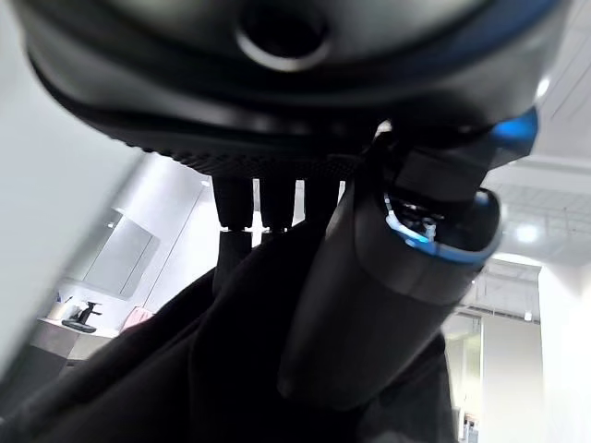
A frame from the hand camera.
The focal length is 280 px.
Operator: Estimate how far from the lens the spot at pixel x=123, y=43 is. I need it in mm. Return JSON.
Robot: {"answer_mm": 46}
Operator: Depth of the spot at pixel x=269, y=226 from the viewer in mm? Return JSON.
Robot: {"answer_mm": 134}
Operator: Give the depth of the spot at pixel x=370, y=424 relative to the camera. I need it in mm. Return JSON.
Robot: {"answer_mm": 78}
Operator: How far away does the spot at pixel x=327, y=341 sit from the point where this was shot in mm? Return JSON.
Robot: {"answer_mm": 68}
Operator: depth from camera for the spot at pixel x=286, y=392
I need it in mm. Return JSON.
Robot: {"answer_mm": 78}
